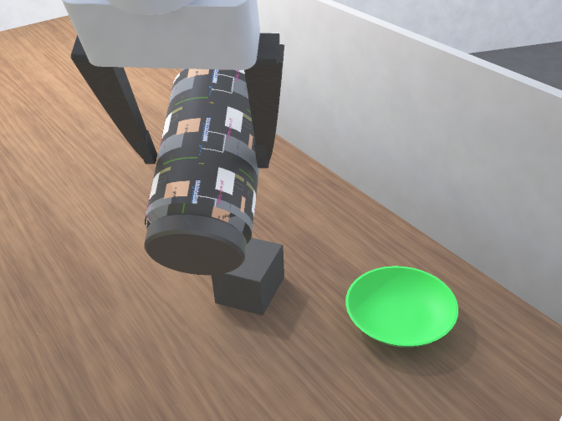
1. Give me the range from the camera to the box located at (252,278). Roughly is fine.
It's 0.74 metres away.
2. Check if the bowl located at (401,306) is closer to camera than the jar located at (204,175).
No.
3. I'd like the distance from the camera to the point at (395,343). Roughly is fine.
It's 0.69 metres away.
